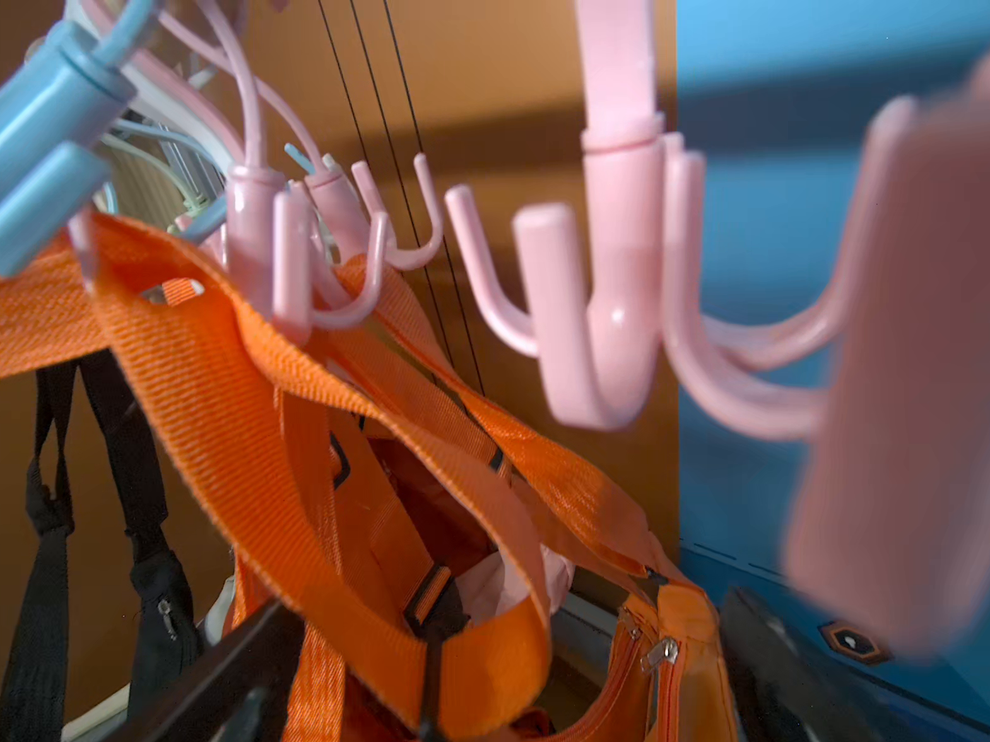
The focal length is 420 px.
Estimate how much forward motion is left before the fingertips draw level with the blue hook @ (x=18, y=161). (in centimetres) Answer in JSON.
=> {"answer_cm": 2.4}
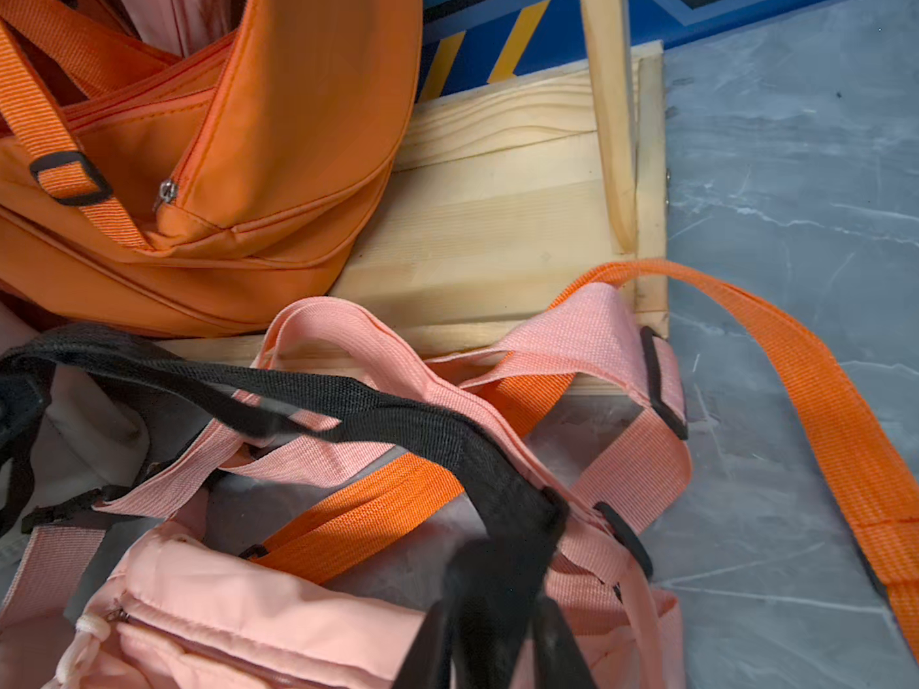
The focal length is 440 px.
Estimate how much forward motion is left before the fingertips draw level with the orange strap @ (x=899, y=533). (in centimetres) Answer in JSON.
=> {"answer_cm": 6.5}
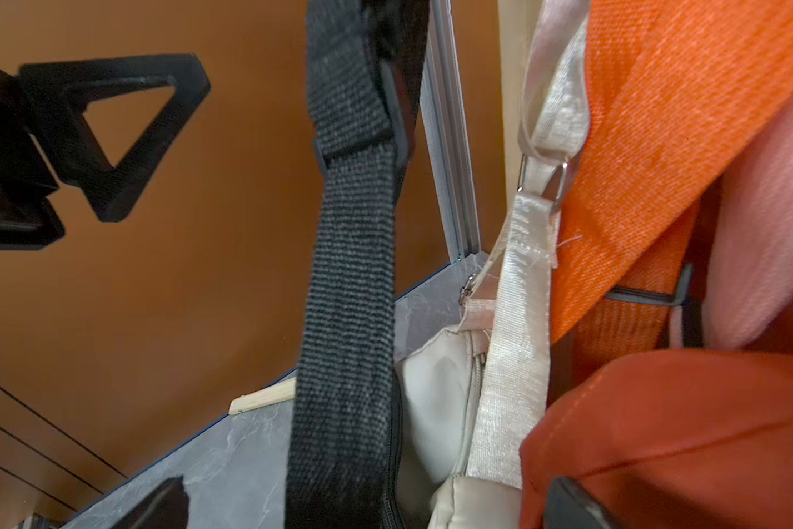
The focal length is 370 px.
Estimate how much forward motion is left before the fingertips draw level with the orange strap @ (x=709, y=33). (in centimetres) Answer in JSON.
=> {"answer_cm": 5.3}
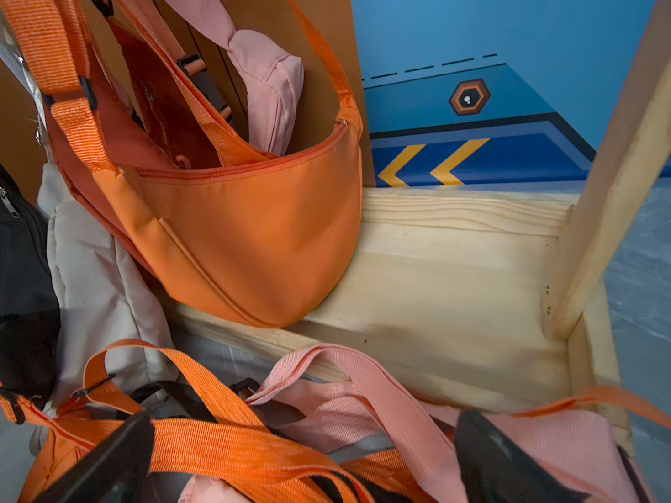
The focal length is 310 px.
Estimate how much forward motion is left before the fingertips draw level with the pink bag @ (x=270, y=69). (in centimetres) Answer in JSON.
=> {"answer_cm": 33.1}
